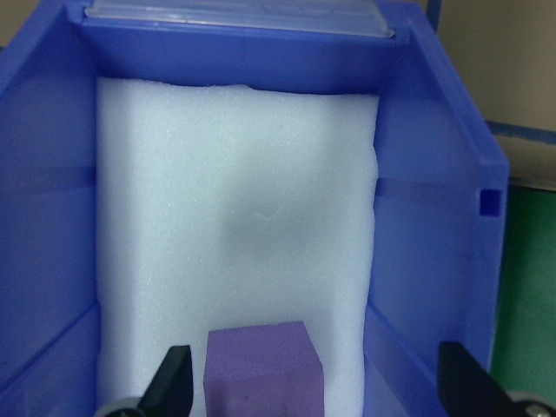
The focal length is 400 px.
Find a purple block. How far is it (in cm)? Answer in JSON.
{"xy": [260, 366], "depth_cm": 20.9}
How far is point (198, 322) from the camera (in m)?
0.260
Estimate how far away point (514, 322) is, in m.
0.231
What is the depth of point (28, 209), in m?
0.174
